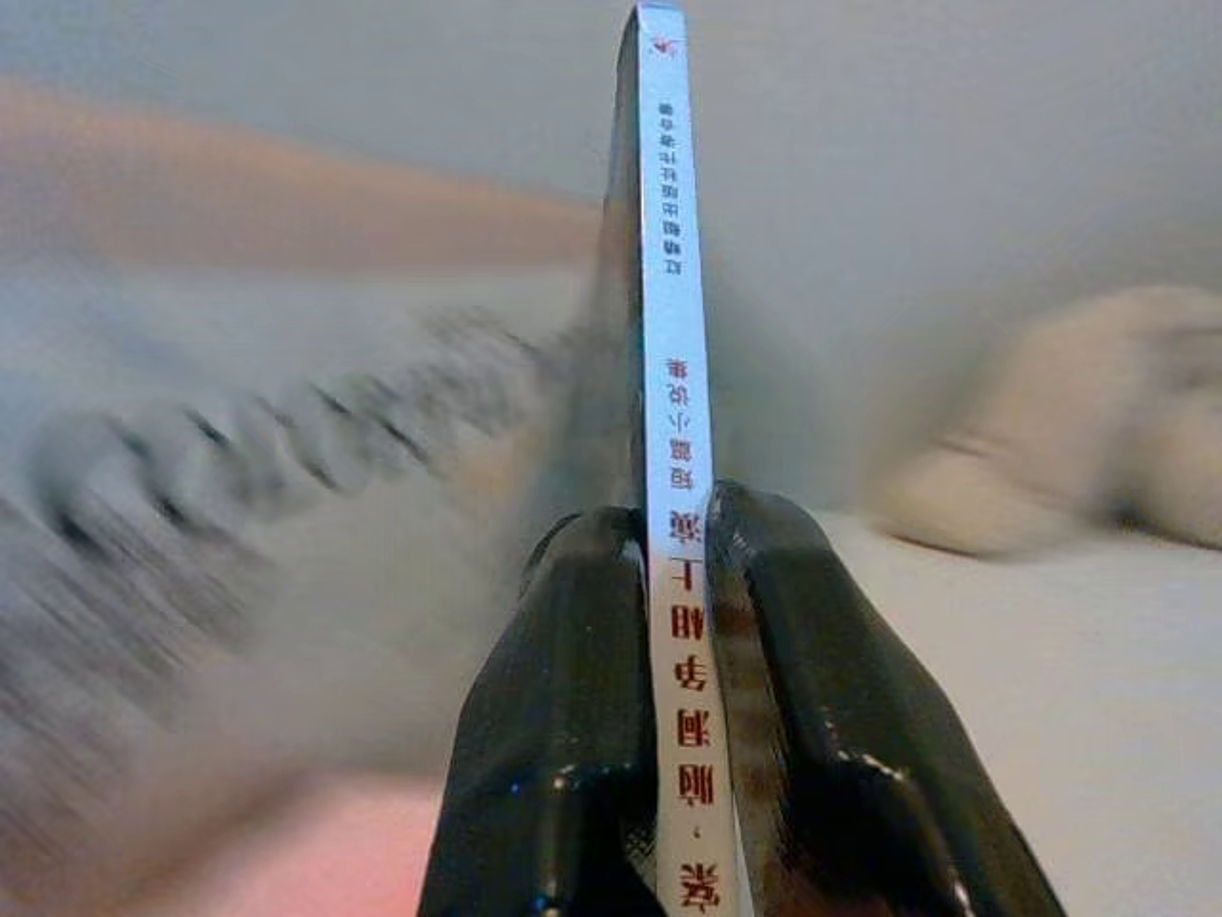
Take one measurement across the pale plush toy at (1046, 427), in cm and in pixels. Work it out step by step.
Real size ≈ 26.5 cm
Opposite edges: (1042, 320), (1051, 541)
Size in pixels = sqrt((1051 - 1042)^2 + (541 - 320)^2) = 221 px
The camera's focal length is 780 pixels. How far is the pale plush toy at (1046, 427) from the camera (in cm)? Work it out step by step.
Distance from the camera = focal length * real size / size in pixels = 780 * 26.5 / 221 = 93.5 cm
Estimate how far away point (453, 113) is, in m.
0.825
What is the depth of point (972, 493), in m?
0.882
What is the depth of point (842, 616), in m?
0.068
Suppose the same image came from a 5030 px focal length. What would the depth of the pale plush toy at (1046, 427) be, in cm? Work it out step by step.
Distance from the camera = focal length * real size / size in pixels = 5030 * 26.5 / 221 = 603.1 cm
